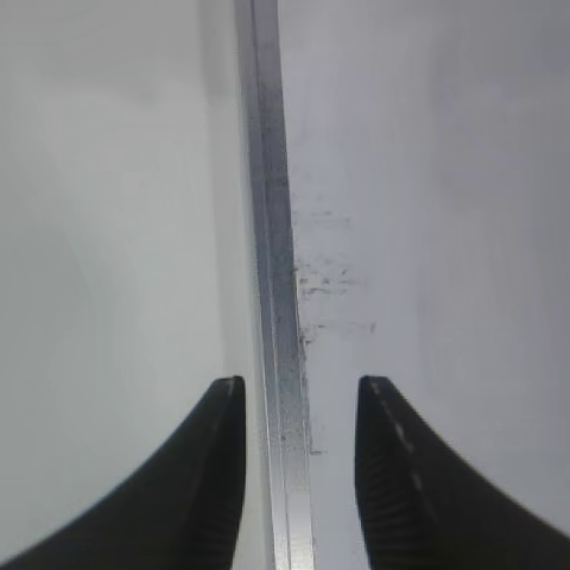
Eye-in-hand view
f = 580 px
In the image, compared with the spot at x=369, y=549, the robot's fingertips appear higher.
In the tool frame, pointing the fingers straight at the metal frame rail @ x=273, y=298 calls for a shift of 1.1 cm left and 3.0 cm down.
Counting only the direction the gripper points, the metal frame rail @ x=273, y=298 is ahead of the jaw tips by 13.4 cm.
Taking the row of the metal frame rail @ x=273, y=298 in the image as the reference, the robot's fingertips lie below it.
